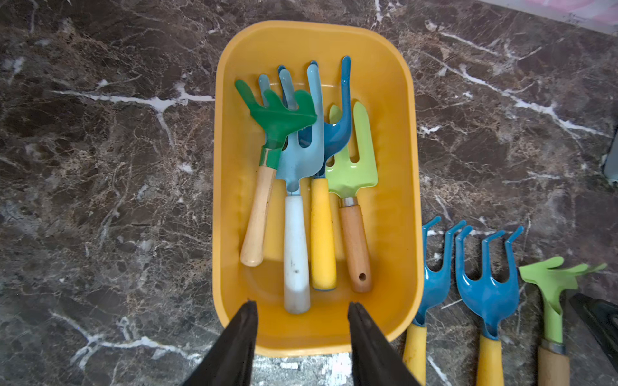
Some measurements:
Question: For this frame, decide whether the end effector is aligned with the pale blue fork @ (300, 150) to within 0.04 metres. Yes or no?
Answer: yes

Question: How far is the storage box @ (398, 216) from where the fingertips are? Use metres. Leave out the unit.
Answer: 0.137

Question: How far ahead along the tool axis is the pale blue fork @ (300, 150) from the TCP? Use metres. Leave out the unit.
Answer: 0.148

